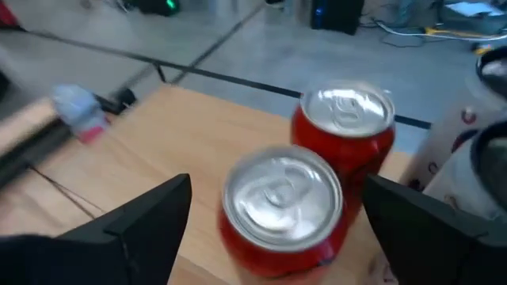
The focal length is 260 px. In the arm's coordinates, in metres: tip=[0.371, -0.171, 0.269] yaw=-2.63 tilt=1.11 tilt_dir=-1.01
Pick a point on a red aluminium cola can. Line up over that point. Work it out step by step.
Red aluminium cola can: at (281, 212)
Going straight down, the gripper lands at: (279, 199)
Offset right in the image ≈ 0.001 m
Offset up in the image ≈ -0.006 m
Image right, in the arm's axes = (cos(yaw), sin(yaw)) = (cos(-2.63), sin(-2.63)) = (-0.872, -0.490)
Image up, in the arm's axes = (-sin(yaw), cos(yaw)) = (0.490, -0.872)
Move = offset right × image right + offset up × image up = 0.001 × (-0.872, -0.490) + (-0.006) × (0.490, -0.872) = (-0.004, 0.005) m
Target = tip + move = (0.371, -0.171) + (-0.004, 0.005) = (0.367, -0.166) m
Length of the move = √((-0.004)² + 0.005²) = 0.006 m
Lined up before moving (within 0.02 m)? 0.006 < 0.02, so yes
